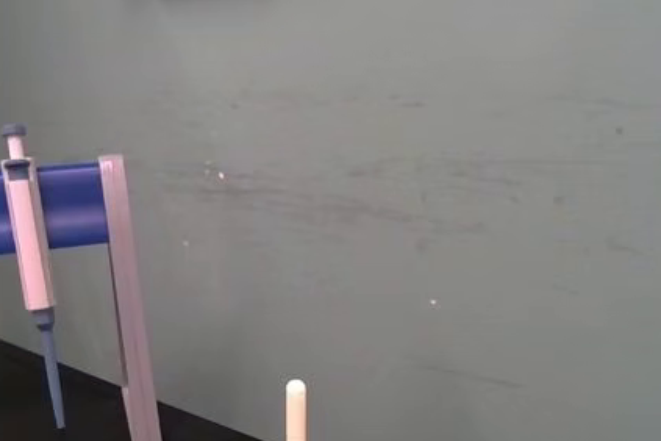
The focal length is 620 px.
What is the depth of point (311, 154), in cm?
78.9
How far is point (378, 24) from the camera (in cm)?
68.9
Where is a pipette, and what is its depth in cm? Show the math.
Position in the image: (19, 169)
Edges: (11, 124), (61, 428)
Size in pixels = √((61 − 11)² + (428 − 124)²) = 308 px
Physical size ≈ 24.6 cm
Depth = focal length × physical size ÷ size in pixels = 620 × 24.6 ÷ 308 = 49.5 cm
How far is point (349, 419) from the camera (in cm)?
88.0
